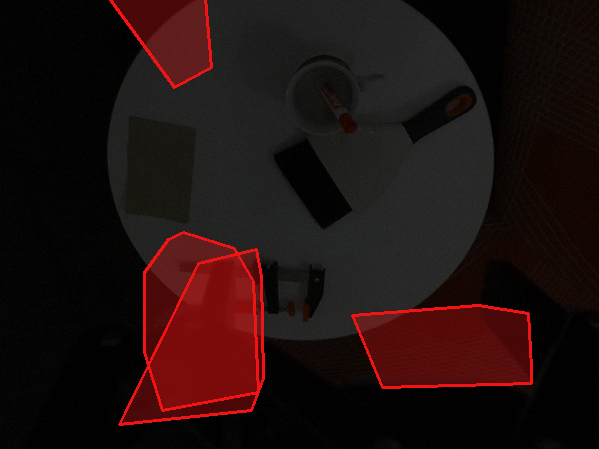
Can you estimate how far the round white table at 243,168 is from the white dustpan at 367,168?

19.2 cm

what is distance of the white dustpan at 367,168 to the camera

69.8 cm

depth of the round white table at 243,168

71.4 cm

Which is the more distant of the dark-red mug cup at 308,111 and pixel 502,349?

pixel 502,349

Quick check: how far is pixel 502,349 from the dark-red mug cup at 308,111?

86.7 cm

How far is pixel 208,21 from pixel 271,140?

18.5 cm

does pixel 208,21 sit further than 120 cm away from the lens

no

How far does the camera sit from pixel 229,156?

70.6 cm

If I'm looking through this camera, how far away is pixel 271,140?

69.4 cm

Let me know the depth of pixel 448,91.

66.6 cm

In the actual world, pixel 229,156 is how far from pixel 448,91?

33.3 cm

